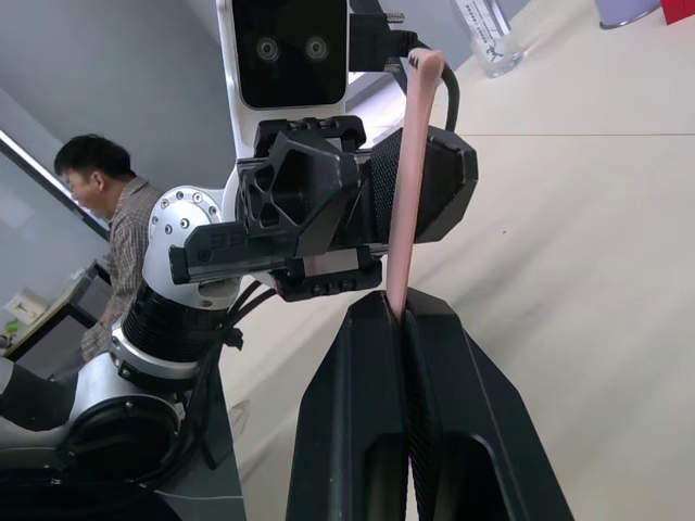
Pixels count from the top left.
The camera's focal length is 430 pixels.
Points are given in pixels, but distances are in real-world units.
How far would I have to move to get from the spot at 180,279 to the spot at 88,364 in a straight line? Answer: 19.2 centimeters
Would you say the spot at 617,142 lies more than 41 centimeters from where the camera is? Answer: no
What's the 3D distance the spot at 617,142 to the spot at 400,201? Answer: 31.6 centimeters
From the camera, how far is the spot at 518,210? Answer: 33.2 centimeters
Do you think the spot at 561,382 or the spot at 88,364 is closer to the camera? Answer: the spot at 561,382
